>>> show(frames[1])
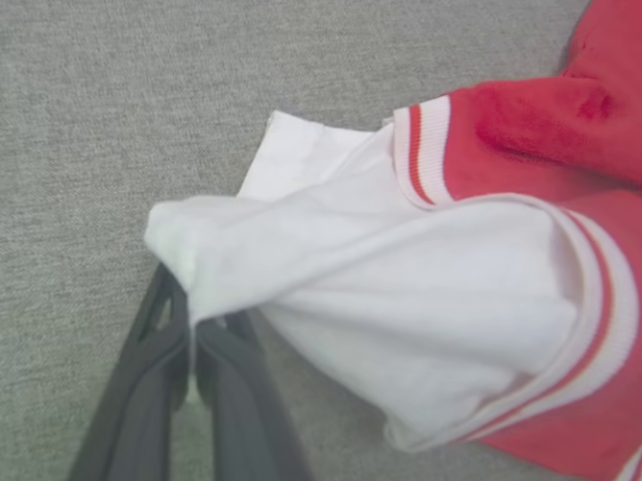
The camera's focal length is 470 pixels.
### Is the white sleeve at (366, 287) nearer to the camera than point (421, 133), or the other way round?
The white sleeve at (366, 287).

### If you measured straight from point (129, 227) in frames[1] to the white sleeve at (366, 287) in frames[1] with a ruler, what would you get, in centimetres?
7.7 centimetres.

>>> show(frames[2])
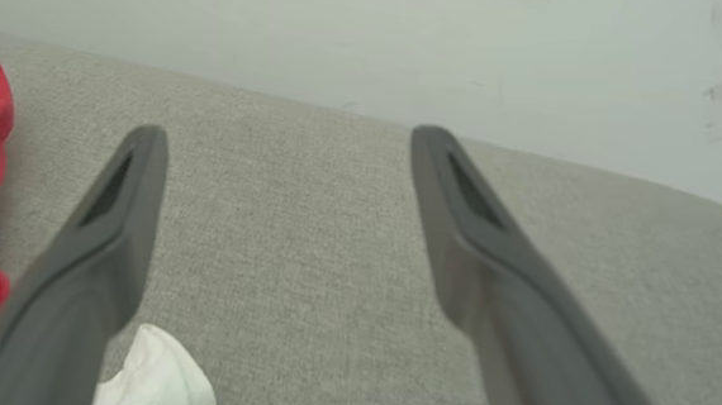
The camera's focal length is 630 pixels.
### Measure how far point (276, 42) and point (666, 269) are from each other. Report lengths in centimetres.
40.4 centimetres.

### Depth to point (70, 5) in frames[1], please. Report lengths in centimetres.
15.9 centimetres.

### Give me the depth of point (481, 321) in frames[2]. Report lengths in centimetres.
8.3 centimetres.

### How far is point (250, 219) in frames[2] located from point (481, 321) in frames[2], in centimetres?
24.7 centimetres.

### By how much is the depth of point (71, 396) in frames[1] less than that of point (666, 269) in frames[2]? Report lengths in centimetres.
27.3 centimetres.

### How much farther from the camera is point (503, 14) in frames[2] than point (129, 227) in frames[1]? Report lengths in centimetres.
46.0 centimetres.

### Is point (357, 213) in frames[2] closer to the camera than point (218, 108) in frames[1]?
No.

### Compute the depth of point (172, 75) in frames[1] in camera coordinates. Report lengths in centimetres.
16.1 centimetres.

